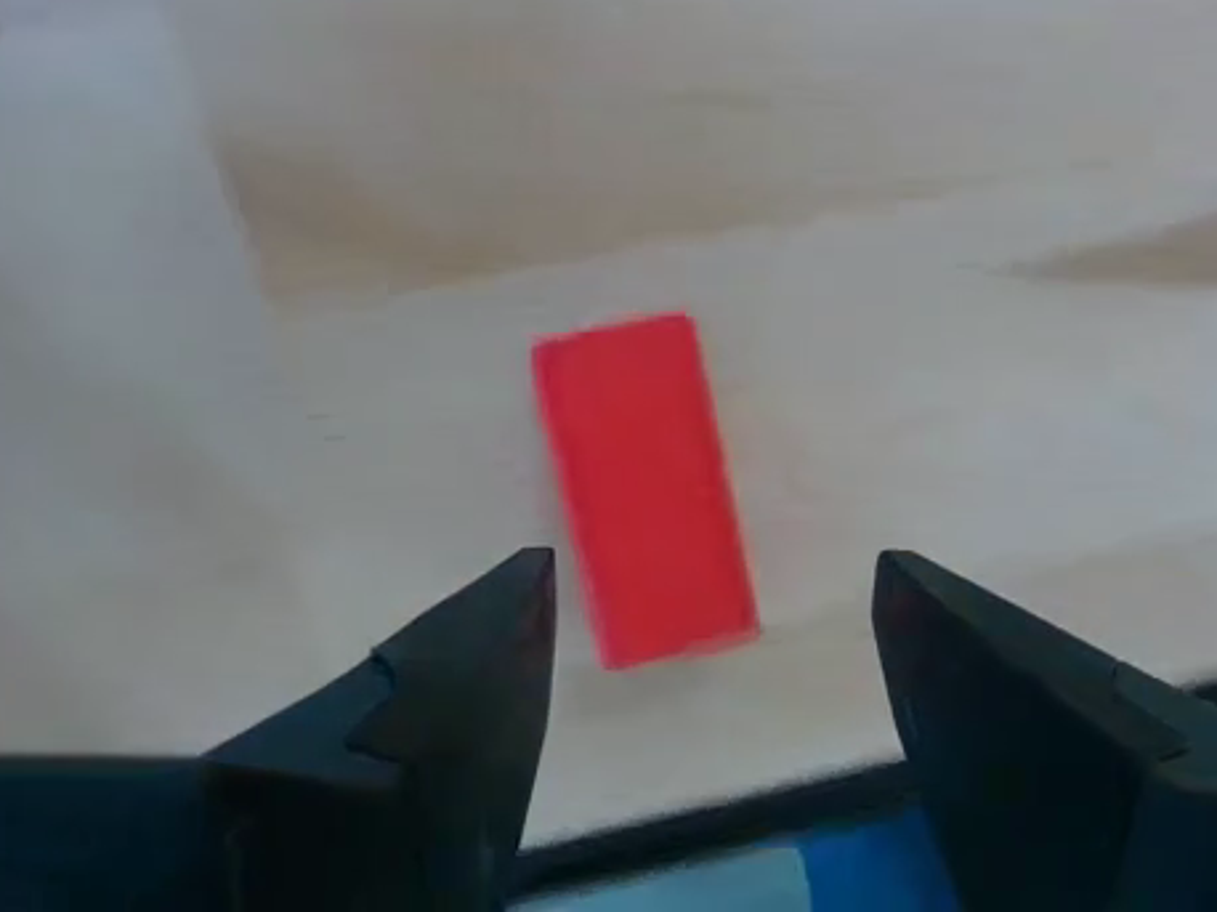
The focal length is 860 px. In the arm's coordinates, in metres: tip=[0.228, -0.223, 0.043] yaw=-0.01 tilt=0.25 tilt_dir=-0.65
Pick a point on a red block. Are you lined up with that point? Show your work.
Red block: pixel (623, 381)
Going straight down, the gripper lands at: (655, 431)
Gap right in the picture ≈ -0.004 m
Gap up in the picture ≈ 0.009 m
Picture right, in the arm's axes = (cos(yaw), sin(yaw)) = (cos(-0.01), sin(-0.01)) = (1.000, -0.010)
Picture up, in the arm's axes = (-sin(yaw), cos(yaw)) = (0.010, 1.000)
Move = gap right × picture right + gap up × picture up = -0.004 × (1.000, -0.010) + 0.009 × (0.010, 1.000) = (-0.004, 0.009) m
New position = tip + move = (0.228, -0.223) + (-0.004, 0.009) = (0.224, -0.214) m
Length of the move = √((-0.004)² + 0.009²) = 0.010 m
Lined up (within 0.02 m)? 0.010 < 0.02, so yes
